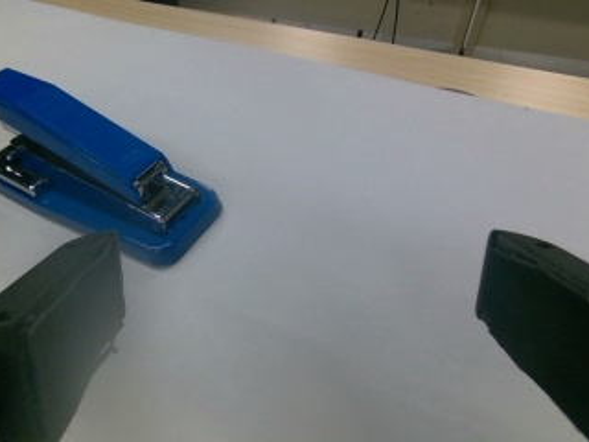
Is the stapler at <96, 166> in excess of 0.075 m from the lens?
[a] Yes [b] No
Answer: [a] Yes
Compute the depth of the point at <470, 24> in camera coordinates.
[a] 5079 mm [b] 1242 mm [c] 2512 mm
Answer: [b] 1242 mm
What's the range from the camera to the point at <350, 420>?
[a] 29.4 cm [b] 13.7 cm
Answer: [b] 13.7 cm
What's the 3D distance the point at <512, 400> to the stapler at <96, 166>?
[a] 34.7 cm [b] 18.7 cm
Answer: [b] 18.7 cm
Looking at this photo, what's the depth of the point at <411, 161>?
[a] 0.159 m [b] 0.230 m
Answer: [b] 0.230 m
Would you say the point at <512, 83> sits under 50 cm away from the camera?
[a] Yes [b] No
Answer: [a] Yes
